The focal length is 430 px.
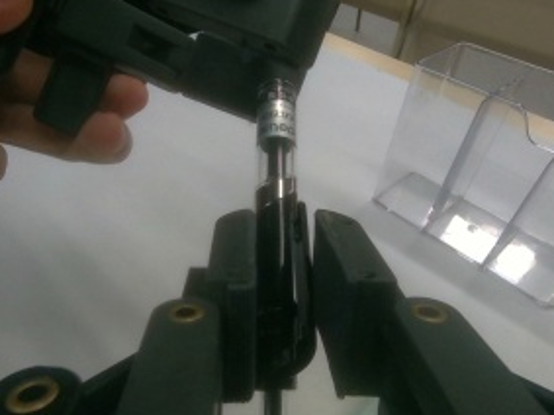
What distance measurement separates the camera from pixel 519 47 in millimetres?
1524

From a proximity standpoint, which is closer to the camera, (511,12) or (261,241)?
(261,241)

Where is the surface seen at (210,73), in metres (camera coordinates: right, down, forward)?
(-0.023, -0.047, 0.148)

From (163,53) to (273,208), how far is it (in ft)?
0.261

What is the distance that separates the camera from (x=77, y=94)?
139mm

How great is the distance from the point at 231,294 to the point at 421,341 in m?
0.029

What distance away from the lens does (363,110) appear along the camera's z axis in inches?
16.26

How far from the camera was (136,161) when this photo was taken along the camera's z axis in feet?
1.031

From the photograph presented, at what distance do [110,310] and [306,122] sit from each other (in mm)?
241

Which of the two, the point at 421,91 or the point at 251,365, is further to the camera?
the point at 421,91

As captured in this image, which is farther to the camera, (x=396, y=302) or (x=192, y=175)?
(x=192, y=175)

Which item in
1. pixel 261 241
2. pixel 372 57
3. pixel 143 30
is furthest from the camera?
pixel 372 57

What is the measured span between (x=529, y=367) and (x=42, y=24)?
26.1 centimetres

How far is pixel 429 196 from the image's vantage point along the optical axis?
10.78 inches

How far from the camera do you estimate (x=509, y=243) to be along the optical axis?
250 millimetres

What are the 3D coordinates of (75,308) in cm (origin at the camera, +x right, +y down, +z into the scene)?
(-10.6, 5.3, 21.4)

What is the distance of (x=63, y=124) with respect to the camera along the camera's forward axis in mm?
141

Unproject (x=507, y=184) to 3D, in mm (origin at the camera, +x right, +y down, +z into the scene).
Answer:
(123, -12, 237)

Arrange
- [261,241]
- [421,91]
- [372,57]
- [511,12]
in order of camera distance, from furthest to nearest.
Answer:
[511,12]
[372,57]
[421,91]
[261,241]

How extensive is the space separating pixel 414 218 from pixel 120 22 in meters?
0.222

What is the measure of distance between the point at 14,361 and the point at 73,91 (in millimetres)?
134

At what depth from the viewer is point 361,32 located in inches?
95.85

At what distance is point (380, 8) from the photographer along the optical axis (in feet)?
5.575
